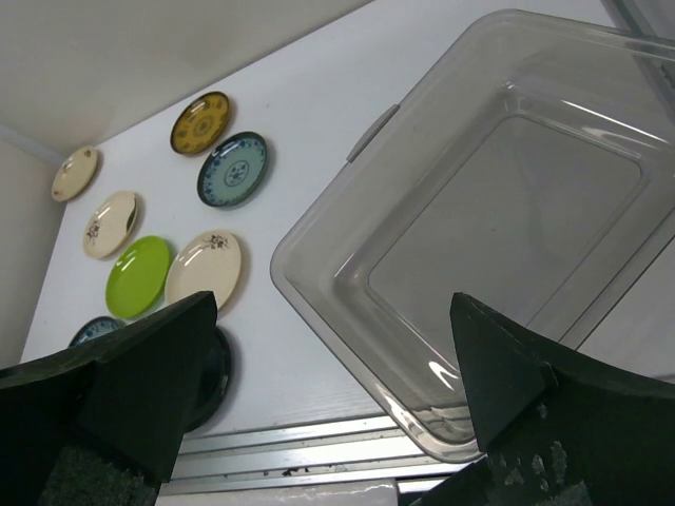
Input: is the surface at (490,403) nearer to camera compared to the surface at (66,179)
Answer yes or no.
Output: Yes
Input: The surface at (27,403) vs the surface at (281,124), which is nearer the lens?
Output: The surface at (27,403)
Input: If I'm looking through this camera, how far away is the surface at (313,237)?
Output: 51.9 cm
